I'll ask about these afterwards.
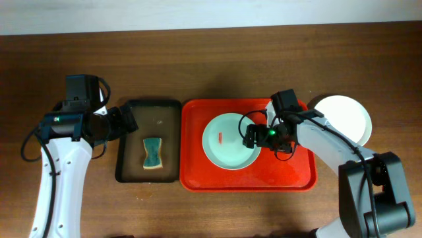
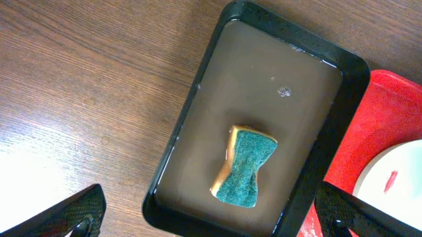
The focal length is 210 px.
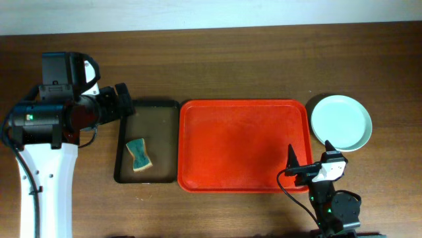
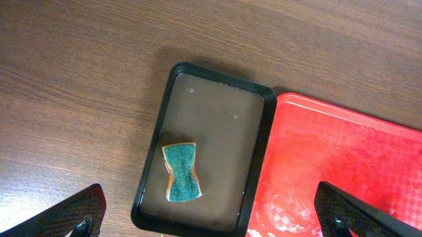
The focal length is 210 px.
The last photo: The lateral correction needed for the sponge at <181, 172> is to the left.
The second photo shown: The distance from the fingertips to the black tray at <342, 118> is 23.2 centimeters.
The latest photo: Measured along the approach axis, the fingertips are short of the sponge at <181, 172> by 20.3 centimeters.
